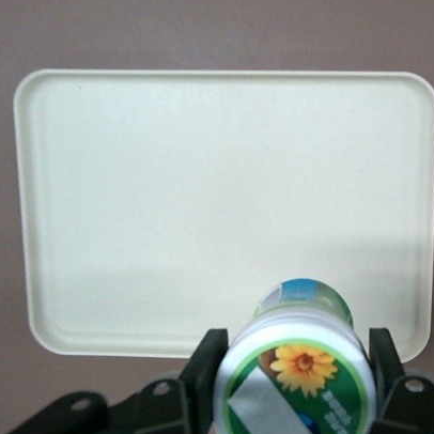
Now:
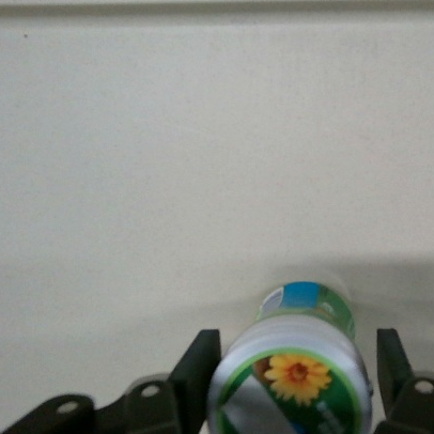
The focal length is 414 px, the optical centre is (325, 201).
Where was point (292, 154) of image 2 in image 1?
[227, 157]
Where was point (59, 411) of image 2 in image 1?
on the gripper
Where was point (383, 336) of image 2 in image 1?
on the gripper
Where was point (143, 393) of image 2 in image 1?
on the gripper
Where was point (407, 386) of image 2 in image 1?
on the gripper
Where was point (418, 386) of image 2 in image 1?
on the gripper
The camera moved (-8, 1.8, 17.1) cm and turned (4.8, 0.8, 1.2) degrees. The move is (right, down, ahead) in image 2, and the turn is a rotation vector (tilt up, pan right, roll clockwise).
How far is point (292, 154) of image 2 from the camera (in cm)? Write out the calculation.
Same point in image 1: (227, 157)
Lens distortion: small
Corrected for the turn = (227, 157) rotated by (-4.8, -0.8, -1.2) degrees = (221, 194)
Disparity in x = 221 - 292 = -71 px
Pixels from centre = 221 - 325 = -104 px
Depth = (focal length * move right - pixels from centre * move ahead) / disparity = (414 * (-8) - (-104) * 17.1) / (-71) = (-3312 - (-1778.4)) / (-71) = -1533.6 / (-71) = 21.6 cm
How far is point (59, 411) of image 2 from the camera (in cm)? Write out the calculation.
Same point in image 1: it moves with the camera, so can't triangulate
Estimated depth ≈ 9.6 cm
